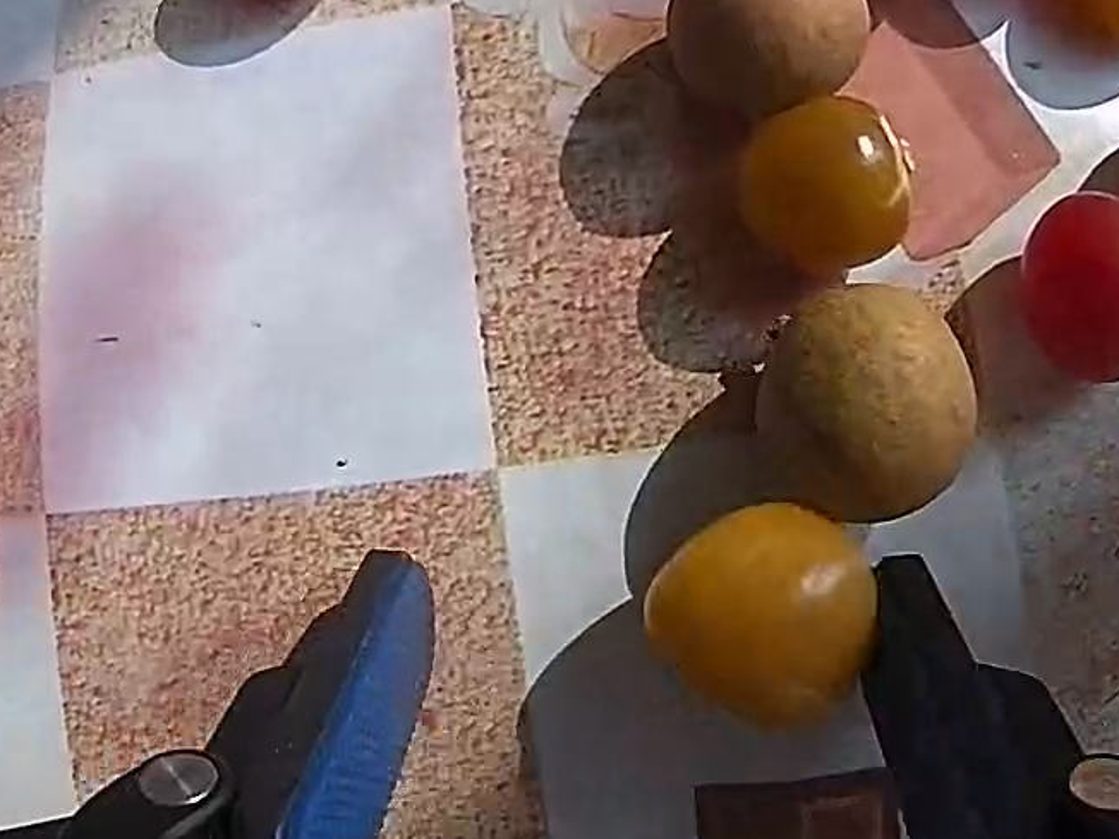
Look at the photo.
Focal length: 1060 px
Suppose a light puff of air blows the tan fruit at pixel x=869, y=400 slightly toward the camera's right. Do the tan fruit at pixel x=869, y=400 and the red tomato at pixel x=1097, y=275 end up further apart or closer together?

closer together

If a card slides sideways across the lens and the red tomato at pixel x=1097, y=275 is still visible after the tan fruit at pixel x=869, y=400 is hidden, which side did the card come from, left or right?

left

